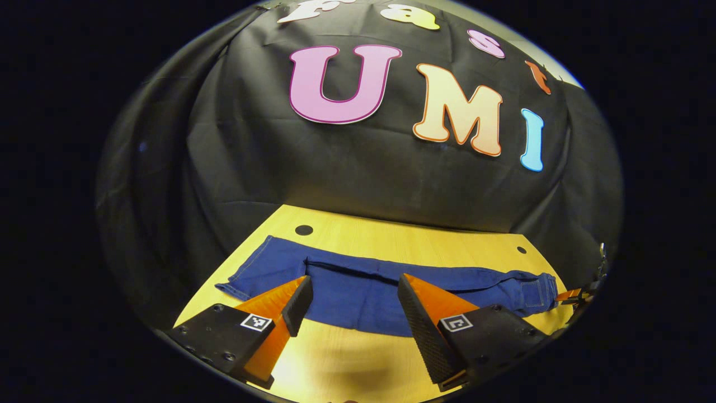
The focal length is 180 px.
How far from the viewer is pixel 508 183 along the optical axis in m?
0.488

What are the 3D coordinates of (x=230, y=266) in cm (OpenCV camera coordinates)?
(-30.7, 16.4, 32.9)

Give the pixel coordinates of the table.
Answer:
(391, 235)

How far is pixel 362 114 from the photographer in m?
0.416

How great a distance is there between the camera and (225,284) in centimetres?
26.2

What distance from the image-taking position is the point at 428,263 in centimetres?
43.0

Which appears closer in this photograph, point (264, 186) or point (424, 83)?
point (424, 83)

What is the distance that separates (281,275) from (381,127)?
0.476 metres

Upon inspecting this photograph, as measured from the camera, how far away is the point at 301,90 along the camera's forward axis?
384 millimetres

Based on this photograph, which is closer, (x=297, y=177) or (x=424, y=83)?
(x=424, y=83)

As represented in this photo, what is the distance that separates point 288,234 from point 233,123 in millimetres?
466

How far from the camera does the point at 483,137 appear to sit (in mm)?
421

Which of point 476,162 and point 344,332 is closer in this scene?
point 344,332

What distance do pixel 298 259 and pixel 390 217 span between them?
33.4 cm

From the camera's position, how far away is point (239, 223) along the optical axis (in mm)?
588

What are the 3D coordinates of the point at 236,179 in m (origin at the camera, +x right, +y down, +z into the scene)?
(-0.441, -0.111, 0.539)

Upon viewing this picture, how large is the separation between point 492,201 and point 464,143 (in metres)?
0.276

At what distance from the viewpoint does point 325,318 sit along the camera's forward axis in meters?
0.258
